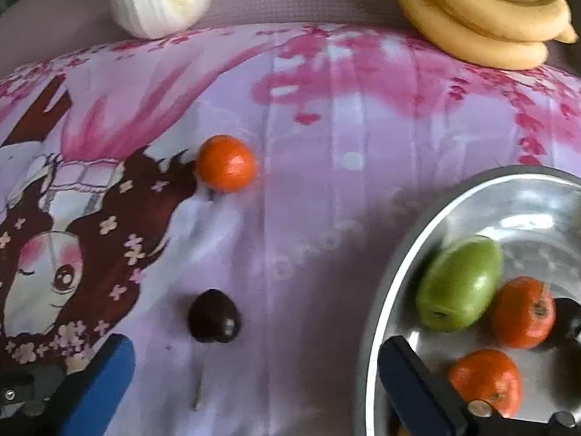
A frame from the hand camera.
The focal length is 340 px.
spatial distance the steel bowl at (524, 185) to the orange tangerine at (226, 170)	7.0 inches
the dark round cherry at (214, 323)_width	1.1 inches
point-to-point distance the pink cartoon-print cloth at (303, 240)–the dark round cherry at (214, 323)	2.6 inches
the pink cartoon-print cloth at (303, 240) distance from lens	7.4 inches
